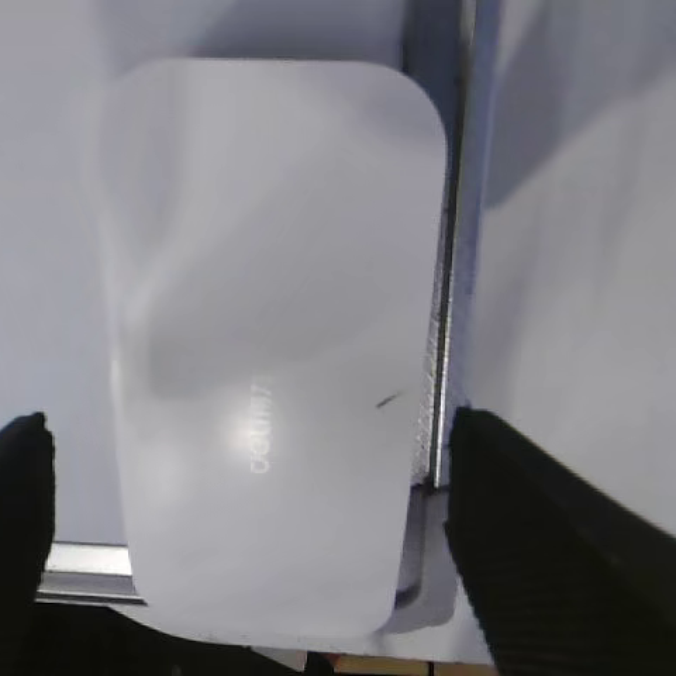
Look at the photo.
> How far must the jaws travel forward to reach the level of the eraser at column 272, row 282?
16 millimetres from the fingertips.
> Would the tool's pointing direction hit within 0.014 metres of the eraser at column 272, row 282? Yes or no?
No
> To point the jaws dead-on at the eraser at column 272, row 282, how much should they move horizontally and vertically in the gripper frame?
You'd move 5 millimetres to the right and 27 millimetres up.
